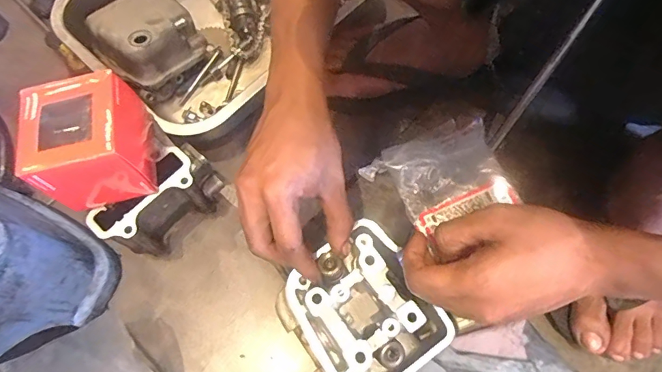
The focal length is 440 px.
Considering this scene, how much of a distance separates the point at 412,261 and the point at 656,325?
241 mm

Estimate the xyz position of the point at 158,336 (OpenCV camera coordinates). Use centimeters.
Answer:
(-16.5, 14.4, 41.5)

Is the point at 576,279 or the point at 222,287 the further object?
the point at 222,287

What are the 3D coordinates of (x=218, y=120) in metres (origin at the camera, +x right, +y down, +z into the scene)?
(-0.112, -0.065, 0.434)

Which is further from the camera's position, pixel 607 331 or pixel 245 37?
pixel 245 37

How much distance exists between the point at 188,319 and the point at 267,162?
20.8 centimetres

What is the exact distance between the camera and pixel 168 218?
1.384 ft

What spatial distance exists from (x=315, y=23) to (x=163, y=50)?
0.215 metres

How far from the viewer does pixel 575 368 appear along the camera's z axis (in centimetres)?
39.4

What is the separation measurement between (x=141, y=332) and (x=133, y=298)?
3.5cm

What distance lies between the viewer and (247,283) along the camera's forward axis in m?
0.432

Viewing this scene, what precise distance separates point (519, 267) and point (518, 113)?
6.61 inches

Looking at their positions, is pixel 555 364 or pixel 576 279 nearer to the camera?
pixel 576 279

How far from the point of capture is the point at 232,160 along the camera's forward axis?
1.605ft

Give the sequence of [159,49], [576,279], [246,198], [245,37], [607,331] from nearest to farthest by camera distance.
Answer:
[576,279]
[246,198]
[607,331]
[159,49]
[245,37]

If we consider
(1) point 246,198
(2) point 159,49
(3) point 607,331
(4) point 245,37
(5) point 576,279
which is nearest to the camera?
(5) point 576,279

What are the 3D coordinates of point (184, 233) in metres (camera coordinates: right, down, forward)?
(-0.153, 0.049, 0.454)

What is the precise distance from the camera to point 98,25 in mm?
470

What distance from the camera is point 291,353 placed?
0.404 meters

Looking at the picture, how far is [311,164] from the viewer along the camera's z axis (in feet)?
1.012

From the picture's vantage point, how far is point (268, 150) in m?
0.310

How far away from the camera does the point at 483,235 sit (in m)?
0.281
